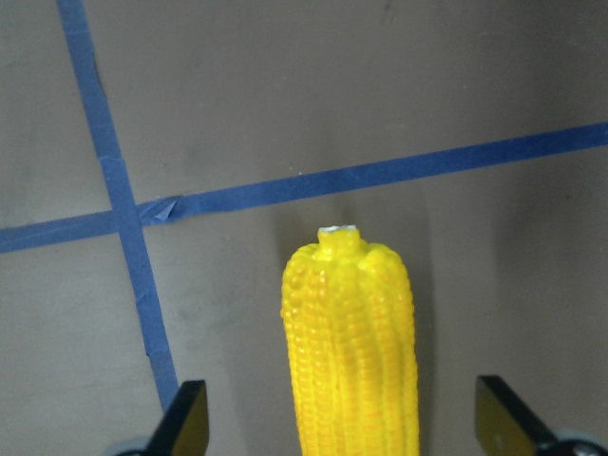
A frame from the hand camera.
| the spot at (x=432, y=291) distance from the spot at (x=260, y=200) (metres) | 0.088 |
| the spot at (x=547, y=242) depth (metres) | 0.198 |
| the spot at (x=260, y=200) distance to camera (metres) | 0.189 |
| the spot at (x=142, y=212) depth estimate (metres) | 0.187 |
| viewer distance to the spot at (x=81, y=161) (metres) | 0.182 |
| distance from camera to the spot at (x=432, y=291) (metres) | 0.200 |
